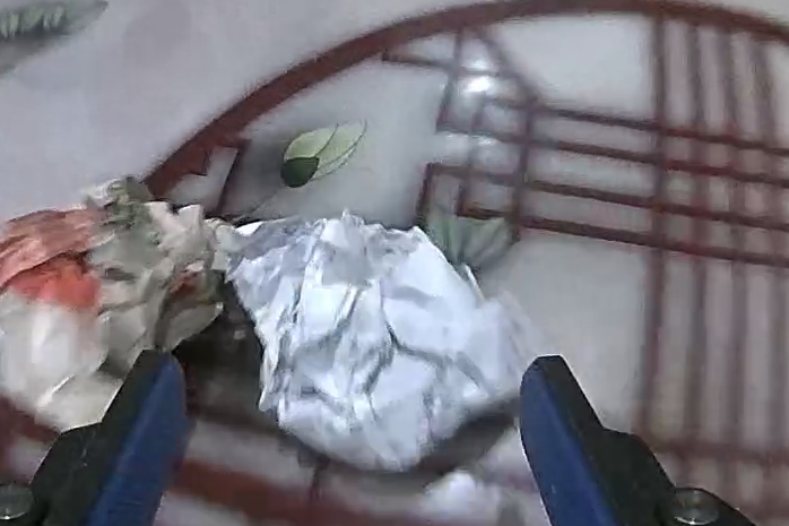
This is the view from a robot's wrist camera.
Give an estimate of the distance between the silver-white foil wad at pixel column 382, row 339 and the red-and-grey wrapper at pixel column 88, row 289. Measure in centimeters. Answer in a sentence.
A straight line from the silver-white foil wad to the red-and-grey wrapper would be 7.2 cm long.
How wide is the silver-white foil wad, so I know how far to open the claw in centimeters? Answer in a sentence.
Edge to edge, the silver-white foil wad spans 5.8 cm.
